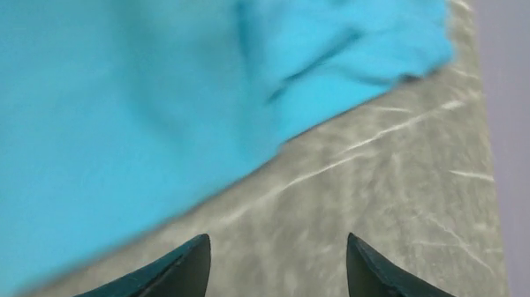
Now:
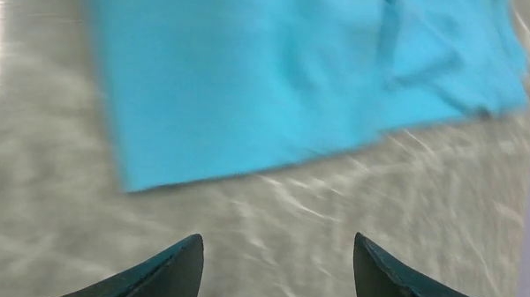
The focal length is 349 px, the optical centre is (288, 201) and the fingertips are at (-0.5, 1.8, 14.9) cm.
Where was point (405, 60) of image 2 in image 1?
[288, 54]
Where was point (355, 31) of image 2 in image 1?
[204, 43]
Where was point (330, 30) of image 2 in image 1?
[179, 52]
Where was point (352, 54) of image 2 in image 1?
[215, 70]
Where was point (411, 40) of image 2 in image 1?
[288, 30]
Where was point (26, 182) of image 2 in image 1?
out of view
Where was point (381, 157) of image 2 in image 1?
[297, 167]
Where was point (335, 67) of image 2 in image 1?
[201, 91]
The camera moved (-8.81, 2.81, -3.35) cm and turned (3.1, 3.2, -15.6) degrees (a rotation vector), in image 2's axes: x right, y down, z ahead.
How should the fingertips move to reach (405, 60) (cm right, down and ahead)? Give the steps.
Match in image 1: (288, 54)
Lens distortion: small
With the camera's turn undone = (288, 54) rotated by (-3.1, -3.2, 15.6) degrees = (305, 78)
Shift in x = 305 - 405 = -100 px
Pixels from centre = 305 - 288 = 17 px
Depth = (focal length * move right - pixels from centre * move ahead) / shift = (349 * (-8.81) - 17 * (-3.35)) / (-100) = (-3074.69 - (-56.95)) / (-100) = -3017.74 / (-100) = 30.2 cm
Right of the camera = (x - centre x) * depth / focal length = (405 - 288) * 30.2 / 349 = 10.1 cm
Down from the camera = (y - centre y) * depth / focal length = (60 - 201) * 30.2 / 349 = -12.2 cm
Offset = (right, down, depth) - fingertips = (10.1, -12.2, 30.2) - (-0.5, 1.8, 14.9) = (10.6, -14.0, 15.3) cm
Between the fingers? no
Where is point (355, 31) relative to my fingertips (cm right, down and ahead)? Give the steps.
Match in image 1: (204, 43)
Lens distortion: small
With the camera's turn undone = (204, 43) rotated by (-3.1, -3.2, 15.6) degrees = (228, 44)
Shift in x = 228 - 355 = -127 px
Pixels from centre = 228 - 288 = -60 px
Depth = (focal length * move right - pixels from centre * move ahead) / shift = (349 * (-8.81) - (-60) * (-3.35)) / (-127) = (-3074.69 - 201) / (-127) = -3275.69 / (-127) = 25.8 cm
Right of the camera: about 5.0 cm
Down from the camera: about -12.7 cm
Offset = (right, down, depth) - fingertips = (5.0, -12.7, 25.8) - (-0.5, 1.8, 14.9) = (5.5, -14.5, 10.9) cm
Between the fingers? no
